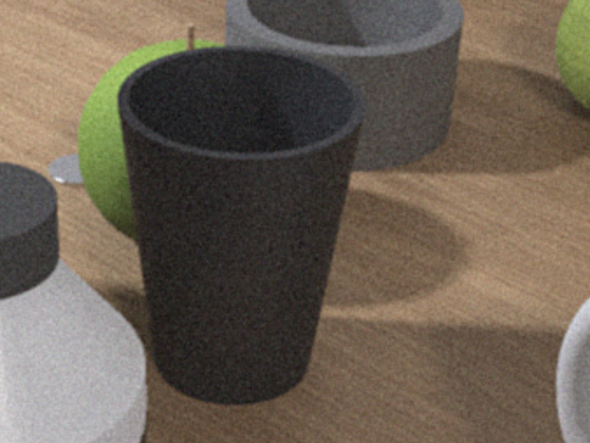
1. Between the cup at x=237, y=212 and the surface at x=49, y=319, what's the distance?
Estimated: 4.5 inches.
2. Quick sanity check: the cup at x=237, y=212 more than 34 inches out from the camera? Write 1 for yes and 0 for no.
0
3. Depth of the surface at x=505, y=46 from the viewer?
It's about 25.4 inches away.
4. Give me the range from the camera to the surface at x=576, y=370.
13.9 inches or so.
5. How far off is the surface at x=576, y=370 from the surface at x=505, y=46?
Somewhere around 12.4 inches.
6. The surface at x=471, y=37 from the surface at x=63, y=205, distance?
Around 9.0 inches.
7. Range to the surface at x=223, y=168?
14.4 inches from the camera.
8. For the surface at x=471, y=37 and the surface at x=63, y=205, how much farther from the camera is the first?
It's 5.6 inches deeper.
